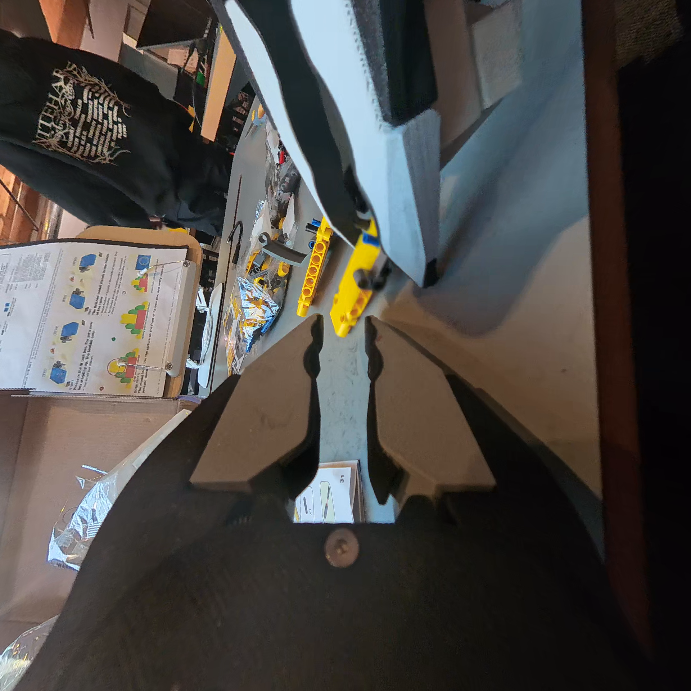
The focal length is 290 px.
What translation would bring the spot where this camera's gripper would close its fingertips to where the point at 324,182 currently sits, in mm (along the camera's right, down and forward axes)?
(-9, -60, -19)

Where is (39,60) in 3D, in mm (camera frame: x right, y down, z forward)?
(-676, -630, 641)

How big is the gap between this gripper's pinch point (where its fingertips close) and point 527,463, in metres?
0.104

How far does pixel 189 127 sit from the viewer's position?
1.008 meters

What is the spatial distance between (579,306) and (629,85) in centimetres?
6.4

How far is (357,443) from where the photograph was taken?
0.511 feet

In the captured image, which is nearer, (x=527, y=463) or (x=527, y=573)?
(x=527, y=573)

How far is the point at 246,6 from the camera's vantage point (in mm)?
91

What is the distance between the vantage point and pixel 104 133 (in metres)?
0.722

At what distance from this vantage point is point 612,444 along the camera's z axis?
7.2 cm

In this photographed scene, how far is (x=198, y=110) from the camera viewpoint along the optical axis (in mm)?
1078

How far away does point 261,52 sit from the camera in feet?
0.324

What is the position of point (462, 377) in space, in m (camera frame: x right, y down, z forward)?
(0.044, 0.012, 0.108)

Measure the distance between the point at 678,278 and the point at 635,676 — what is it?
0.259 ft

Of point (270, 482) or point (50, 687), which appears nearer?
point (50, 687)

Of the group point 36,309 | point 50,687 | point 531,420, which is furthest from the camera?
point 36,309

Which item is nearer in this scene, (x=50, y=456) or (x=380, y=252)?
(x=380, y=252)

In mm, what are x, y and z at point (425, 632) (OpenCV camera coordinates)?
(11, 41, 41)

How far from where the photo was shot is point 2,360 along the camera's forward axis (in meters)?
0.509

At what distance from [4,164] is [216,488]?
1130 millimetres

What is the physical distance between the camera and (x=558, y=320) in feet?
0.278

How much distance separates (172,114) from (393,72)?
1.149 m

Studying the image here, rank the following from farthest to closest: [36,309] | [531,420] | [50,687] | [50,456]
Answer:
[36,309]
[50,456]
[531,420]
[50,687]

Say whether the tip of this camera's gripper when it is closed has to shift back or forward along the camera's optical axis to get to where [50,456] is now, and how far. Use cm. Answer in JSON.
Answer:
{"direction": "forward", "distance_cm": 27.0}

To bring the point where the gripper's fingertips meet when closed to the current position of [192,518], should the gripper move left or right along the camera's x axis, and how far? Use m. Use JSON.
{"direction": "left", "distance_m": 0.030}

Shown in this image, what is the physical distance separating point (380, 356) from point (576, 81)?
4.11 inches

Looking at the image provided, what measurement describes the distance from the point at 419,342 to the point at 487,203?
0.060m
